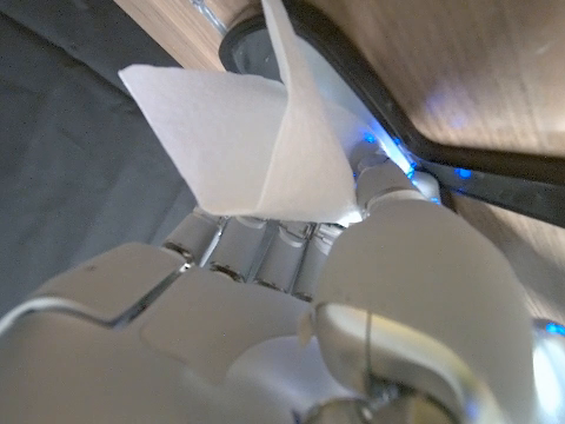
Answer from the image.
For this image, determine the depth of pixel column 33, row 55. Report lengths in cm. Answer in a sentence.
That's 35.0 cm.
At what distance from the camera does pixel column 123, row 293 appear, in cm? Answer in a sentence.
Its depth is about 6.0 cm.
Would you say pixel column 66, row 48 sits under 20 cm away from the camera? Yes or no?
No
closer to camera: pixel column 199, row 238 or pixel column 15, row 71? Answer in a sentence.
That would be pixel column 199, row 238.
